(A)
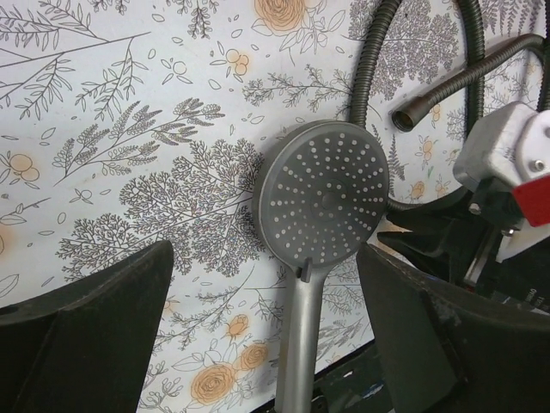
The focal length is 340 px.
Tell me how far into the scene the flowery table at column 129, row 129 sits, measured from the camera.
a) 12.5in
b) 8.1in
b
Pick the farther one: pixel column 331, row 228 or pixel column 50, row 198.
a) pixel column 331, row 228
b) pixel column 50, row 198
a
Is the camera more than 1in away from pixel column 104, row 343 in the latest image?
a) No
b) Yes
b
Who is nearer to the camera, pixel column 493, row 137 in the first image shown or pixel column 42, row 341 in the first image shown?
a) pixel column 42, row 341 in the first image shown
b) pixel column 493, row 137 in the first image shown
a
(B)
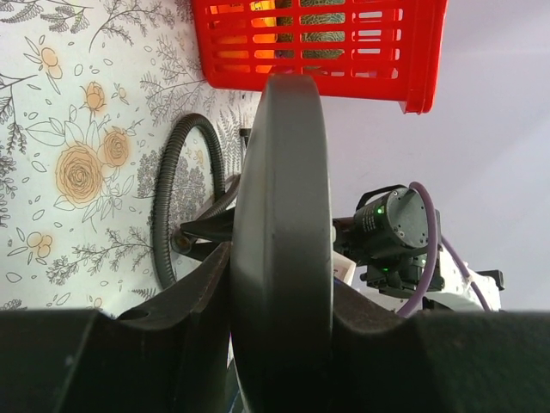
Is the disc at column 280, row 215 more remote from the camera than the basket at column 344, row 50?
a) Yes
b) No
b
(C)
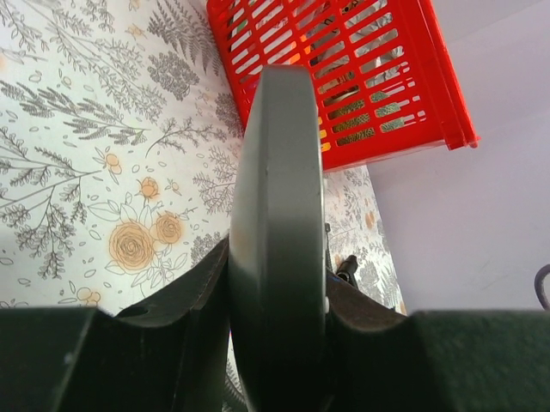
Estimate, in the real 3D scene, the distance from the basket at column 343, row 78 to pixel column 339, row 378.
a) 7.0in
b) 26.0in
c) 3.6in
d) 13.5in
d
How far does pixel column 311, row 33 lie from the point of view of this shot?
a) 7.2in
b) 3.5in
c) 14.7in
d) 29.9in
c
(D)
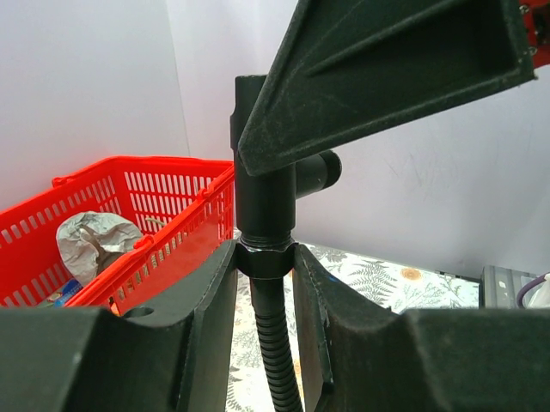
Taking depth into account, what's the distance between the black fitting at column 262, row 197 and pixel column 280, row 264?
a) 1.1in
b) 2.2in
a
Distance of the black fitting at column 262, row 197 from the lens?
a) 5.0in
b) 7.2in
a
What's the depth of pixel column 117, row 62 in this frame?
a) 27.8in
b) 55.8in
a
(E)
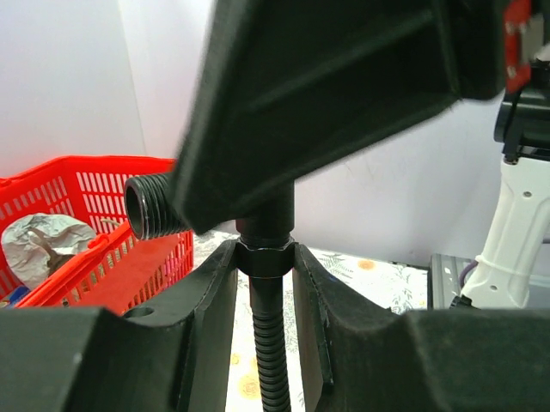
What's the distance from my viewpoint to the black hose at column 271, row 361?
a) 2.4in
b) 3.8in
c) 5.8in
c
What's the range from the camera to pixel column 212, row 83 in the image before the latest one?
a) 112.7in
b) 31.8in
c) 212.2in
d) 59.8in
b
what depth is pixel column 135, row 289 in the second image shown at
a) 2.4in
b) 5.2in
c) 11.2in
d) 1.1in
c
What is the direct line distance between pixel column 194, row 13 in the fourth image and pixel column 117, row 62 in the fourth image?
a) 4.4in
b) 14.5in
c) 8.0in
c
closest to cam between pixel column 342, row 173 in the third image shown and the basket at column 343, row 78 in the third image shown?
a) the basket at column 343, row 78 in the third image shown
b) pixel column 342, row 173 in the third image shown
a
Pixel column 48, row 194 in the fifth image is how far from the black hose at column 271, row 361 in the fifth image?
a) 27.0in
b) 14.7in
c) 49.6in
a
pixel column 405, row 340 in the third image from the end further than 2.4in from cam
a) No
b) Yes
a
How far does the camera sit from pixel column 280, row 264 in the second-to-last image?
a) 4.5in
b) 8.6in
a
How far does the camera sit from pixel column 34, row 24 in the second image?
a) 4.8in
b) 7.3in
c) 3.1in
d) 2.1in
b
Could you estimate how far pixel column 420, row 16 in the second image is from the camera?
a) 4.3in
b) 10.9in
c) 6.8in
b
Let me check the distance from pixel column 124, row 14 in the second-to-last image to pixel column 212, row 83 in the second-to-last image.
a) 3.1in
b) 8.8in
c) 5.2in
b
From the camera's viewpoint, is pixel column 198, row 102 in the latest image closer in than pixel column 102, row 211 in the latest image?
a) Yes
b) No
a
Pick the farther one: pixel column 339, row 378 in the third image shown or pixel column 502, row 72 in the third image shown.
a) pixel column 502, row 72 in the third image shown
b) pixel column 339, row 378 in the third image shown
a
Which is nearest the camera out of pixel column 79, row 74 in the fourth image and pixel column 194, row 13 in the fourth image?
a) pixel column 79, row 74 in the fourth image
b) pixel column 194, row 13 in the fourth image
a
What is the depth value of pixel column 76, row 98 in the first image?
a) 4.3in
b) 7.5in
b
